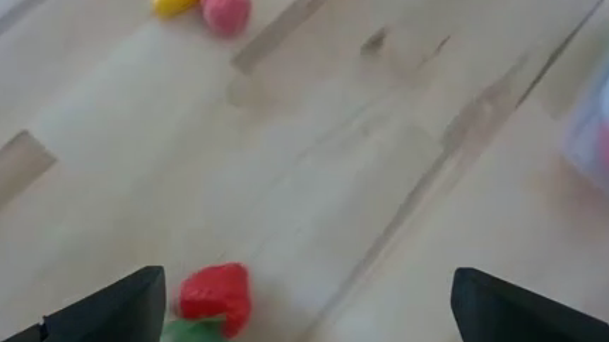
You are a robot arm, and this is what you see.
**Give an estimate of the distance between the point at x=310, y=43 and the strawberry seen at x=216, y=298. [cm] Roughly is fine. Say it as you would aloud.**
fifteen centimetres

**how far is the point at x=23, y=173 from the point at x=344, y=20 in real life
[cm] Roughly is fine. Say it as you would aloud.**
eighteen centimetres

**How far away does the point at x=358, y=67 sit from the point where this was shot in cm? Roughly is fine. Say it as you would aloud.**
twenty-six centimetres

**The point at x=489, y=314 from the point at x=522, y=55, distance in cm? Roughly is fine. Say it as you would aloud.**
twenty-three centimetres

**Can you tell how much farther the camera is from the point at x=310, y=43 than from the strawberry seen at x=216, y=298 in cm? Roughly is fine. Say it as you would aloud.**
seven centimetres

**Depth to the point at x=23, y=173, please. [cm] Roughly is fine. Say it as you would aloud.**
twenty centimetres

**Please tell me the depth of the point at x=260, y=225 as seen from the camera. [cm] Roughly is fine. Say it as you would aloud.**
twenty-two centimetres

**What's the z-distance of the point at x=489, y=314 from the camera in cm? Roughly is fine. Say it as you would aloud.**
nine centimetres

